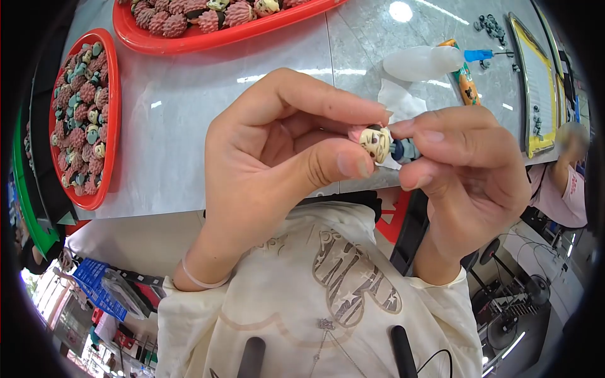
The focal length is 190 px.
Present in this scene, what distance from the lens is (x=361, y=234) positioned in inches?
11.38

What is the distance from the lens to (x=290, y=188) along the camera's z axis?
8.1 cm

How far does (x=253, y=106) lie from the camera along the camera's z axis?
70 millimetres

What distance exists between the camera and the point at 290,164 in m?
0.085

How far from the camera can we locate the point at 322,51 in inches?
4.35

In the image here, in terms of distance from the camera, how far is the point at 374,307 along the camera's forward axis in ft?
0.517

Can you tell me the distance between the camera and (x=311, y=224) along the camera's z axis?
250mm

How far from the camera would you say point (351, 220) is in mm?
304
